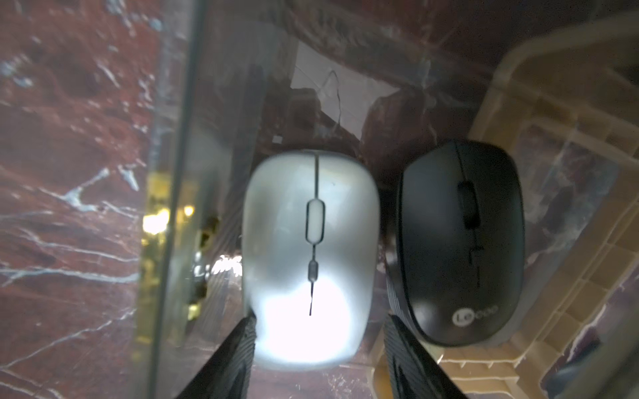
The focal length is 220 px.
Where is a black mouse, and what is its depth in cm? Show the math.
Location: (456, 226)
Endpoints: (455, 141), (455, 345)
Size in the image = 345 − 141 = 204 px
Real size ≈ 8.7 cm
Depth = focal length × real size ÷ size in the image = 220 × 8.7 ÷ 204 = 9.4 cm
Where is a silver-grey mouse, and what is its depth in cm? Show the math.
Location: (311, 201)
Endpoints: (242, 257), (375, 265)
Size in the image = √((375 − 242)² + (265 − 257)²) = 133 px
Real size ≈ 5.5 cm
Depth = focal length × real size ÷ size in the image = 220 × 5.5 ÷ 133 = 9.1 cm
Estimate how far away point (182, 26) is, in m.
0.079
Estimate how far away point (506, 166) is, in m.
0.100
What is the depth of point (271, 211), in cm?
8.8
